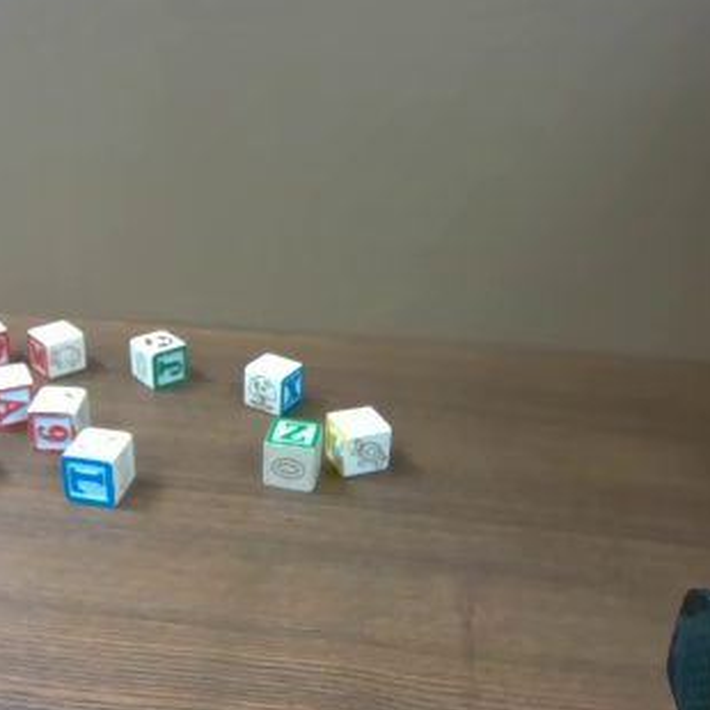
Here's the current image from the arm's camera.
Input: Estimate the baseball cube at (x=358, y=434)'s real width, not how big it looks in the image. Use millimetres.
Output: 39 mm.
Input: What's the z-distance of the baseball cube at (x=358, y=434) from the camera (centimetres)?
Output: 44.3 cm.
